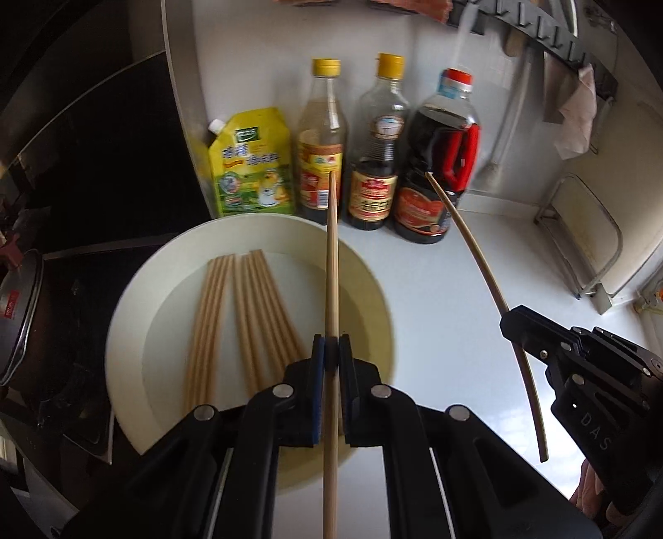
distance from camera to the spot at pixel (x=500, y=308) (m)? 0.136
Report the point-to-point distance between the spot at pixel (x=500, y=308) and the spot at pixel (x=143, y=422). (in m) 0.316
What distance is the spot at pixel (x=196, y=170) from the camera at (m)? 0.284
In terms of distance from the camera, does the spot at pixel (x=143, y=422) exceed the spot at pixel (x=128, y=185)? No
